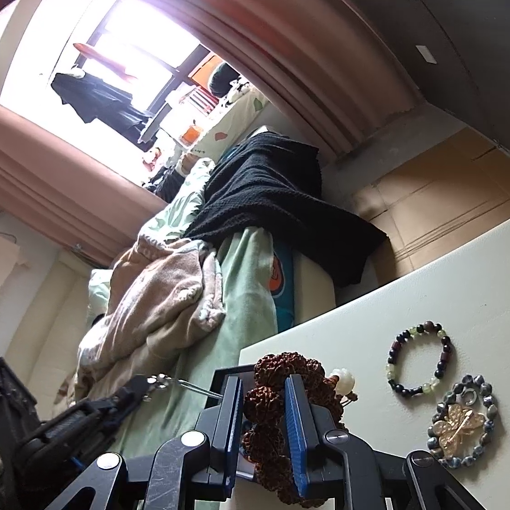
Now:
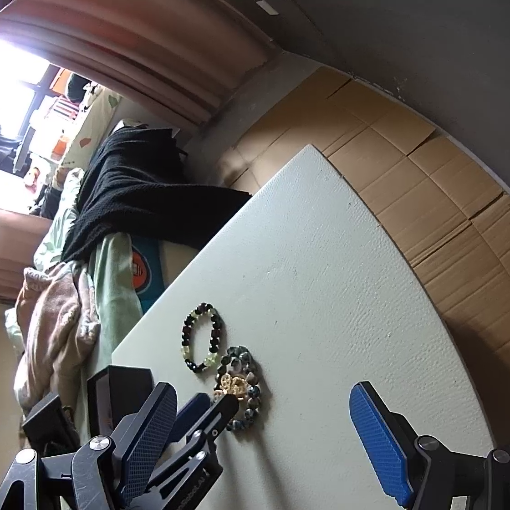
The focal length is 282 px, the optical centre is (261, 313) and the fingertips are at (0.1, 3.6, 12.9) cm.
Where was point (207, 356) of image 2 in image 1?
[429, 381]
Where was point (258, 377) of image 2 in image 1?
[495, 413]
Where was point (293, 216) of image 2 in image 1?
out of view
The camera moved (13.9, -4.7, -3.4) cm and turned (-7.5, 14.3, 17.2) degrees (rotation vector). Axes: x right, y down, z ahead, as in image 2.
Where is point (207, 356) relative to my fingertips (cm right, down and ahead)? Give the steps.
In image 1: (429, 381)
Lens distortion: too large to triangulate
Depth ≈ 25.7 cm
Right of the camera = (x − centre x) × depth / focal length = (207 − 261) × 25.7 / 282 = -4.9 cm
Down from the camera = (y − centre y) × depth / focal length = (356 − 313) × 25.7 / 282 = 3.9 cm
From the fingertips = (right, down, depth) − fingertips = (-4.9, 3.9, 25.7) − (0.1, 3.6, 12.9) = (-5.0, 0.3, 12.8) cm
Between the fingers? no
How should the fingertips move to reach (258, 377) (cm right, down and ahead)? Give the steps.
In image 1: (495, 413)
Lens distortion: too large to triangulate
Depth ≈ 21.8 cm
Right of the camera ≈ -0.2 cm
Down from the camera ≈ 5.1 cm
From the fingertips = (right, down, depth) − fingertips = (-0.2, 5.1, 21.8) − (0.1, 3.6, 12.9) = (-0.3, 1.5, 8.9) cm
Between the fingers? no
